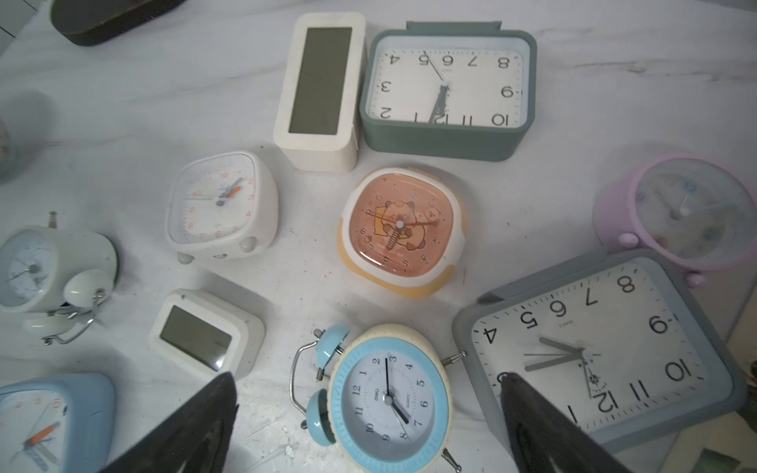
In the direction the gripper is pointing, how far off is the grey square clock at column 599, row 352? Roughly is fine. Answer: 7cm.
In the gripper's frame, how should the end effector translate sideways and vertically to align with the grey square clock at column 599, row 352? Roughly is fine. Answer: 15cm to the right, then 6cm down.
